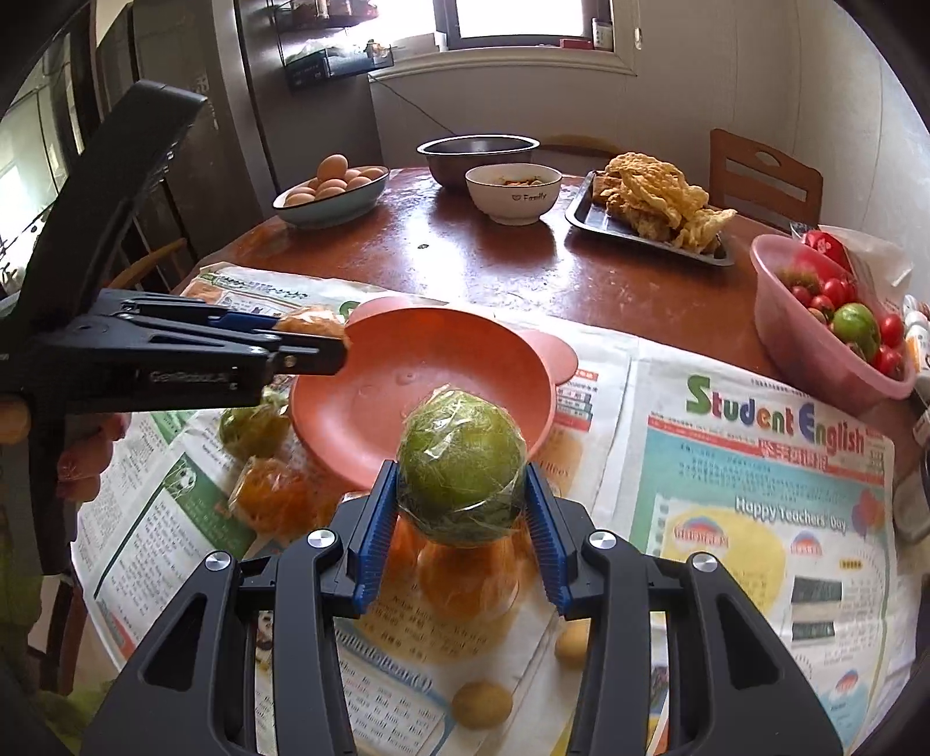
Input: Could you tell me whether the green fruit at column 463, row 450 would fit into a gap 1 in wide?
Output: No
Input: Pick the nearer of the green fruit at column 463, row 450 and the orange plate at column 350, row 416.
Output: The green fruit is closer.
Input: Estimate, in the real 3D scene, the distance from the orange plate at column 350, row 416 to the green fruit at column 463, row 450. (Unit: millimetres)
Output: It comes to 132 mm.
